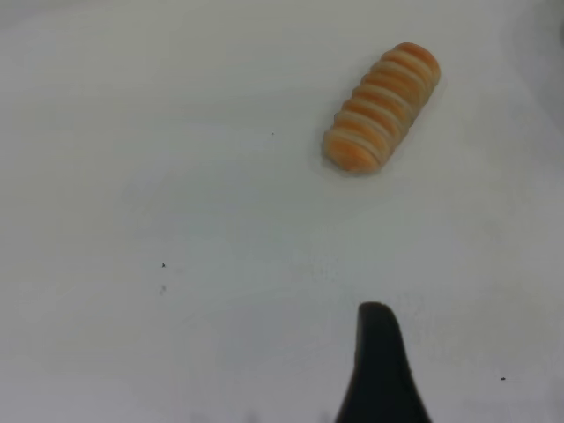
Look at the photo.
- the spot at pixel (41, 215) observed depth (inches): 19.5
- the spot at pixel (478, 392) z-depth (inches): 17.1
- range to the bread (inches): 19.3
